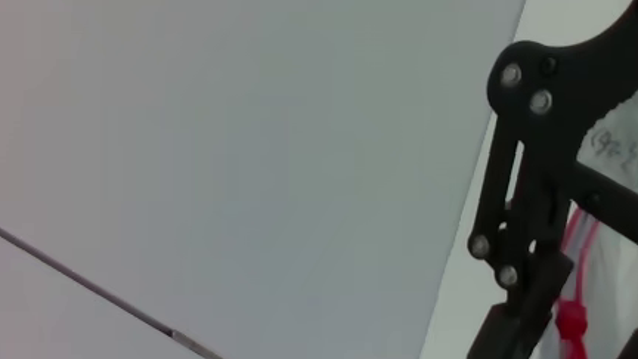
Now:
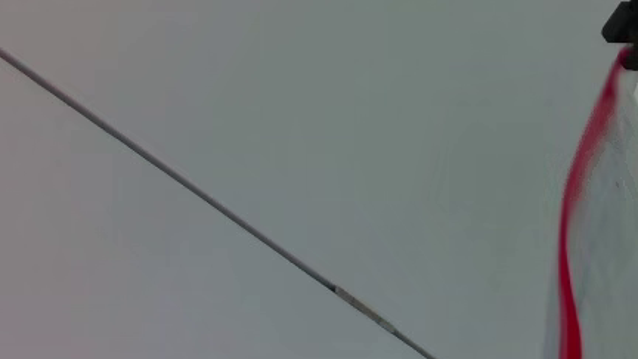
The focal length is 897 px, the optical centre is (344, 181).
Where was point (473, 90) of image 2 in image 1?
[324, 110]
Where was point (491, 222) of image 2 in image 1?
[345, 250]
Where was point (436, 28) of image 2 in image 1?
[282, 45]
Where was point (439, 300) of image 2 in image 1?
[289, 338]
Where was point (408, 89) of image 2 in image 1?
[252, 111]
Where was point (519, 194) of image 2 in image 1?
[375, 218]
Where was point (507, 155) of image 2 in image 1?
[362, 178]
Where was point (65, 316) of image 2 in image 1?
out of view
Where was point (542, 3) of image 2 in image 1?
[397, 18]
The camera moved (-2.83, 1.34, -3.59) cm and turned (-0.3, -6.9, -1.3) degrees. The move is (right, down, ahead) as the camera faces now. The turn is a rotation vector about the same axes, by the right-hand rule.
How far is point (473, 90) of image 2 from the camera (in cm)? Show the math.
In image 1: (324, 110)
Lens distortion: small
Corrected for the turn = (324, 110) rotated by (0.3, 6.9, 1.3) degrees = (434, 106)
Shift in x = 434 - 473 = -39 px
Pixels from centre = 434 - 344 = 90 px
Depth = (focal length × move right - pixels from centre × move ahead) / shift = (897 × (-2.83) - 90 × (-3.59)) / (-39) = (-2538.51 - (-323.1)) / (-39) = -2215.41 / (-39) = 56.8 cm
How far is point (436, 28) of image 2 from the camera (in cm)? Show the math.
In image 1: (282, 45)
Lens distortion: small
Corrected for the turn = (282, 45) rotated by (0.3, 6.9, 1.3) degrees = (393, 40)
Shift in x = 393 - 436 = -43 px
Pixels from centre = 393 - 344 = 49 px
Depth = (focal length × move right - pixels from centre × move ahead) / shift = (897 × (-2.83) - 49 × (-3.59)) / (-43) = (-2538.51 - (-175.91)) / (-43) = -2362.6 / (-43) = 54.9 cm
